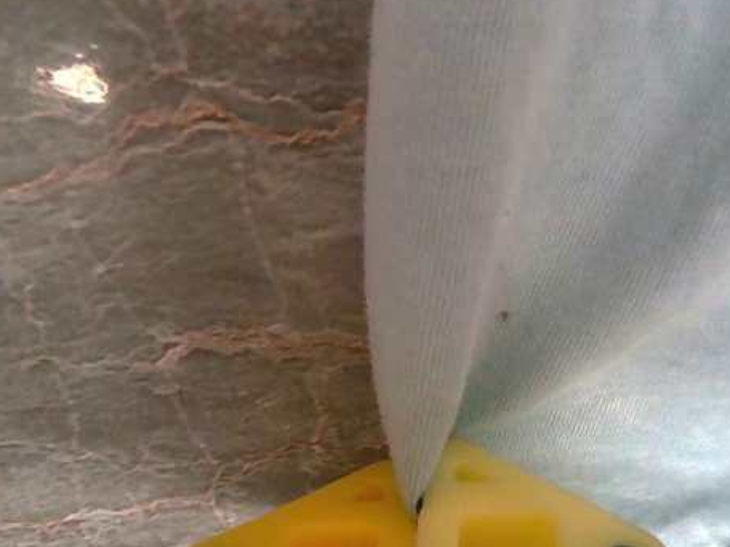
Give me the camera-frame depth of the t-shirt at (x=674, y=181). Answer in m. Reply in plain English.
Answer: Close to 0.071 metres.
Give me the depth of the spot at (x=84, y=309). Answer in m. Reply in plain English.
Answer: Close to 0.076 metres.
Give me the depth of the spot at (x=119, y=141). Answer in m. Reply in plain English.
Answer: Close to 0.065 metres.
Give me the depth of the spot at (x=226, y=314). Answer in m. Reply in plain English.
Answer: Close to 0.078 metres.
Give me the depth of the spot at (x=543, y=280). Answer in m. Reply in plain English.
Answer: Close to 0.077 metres.
